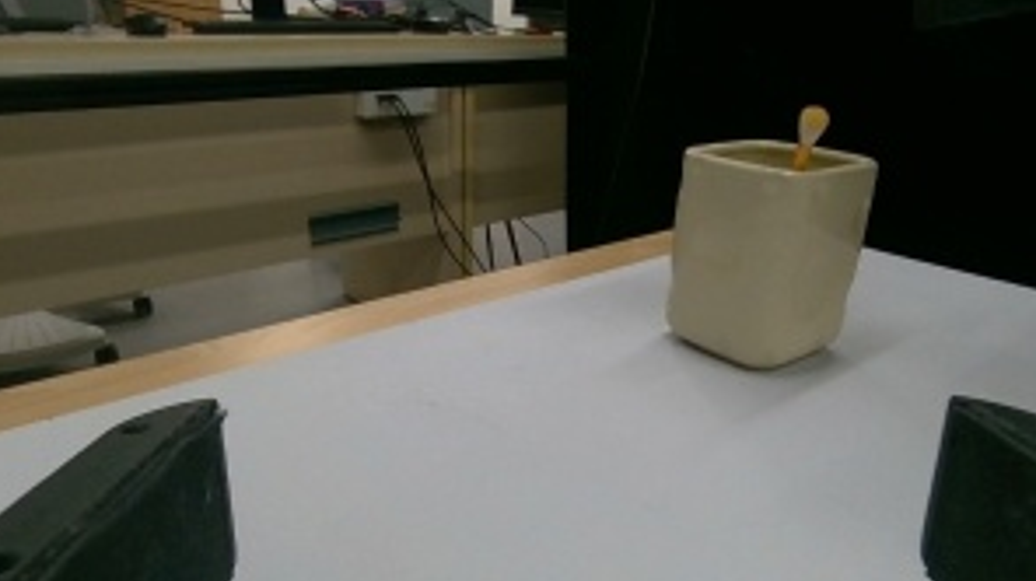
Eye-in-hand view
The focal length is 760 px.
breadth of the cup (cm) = 9.7
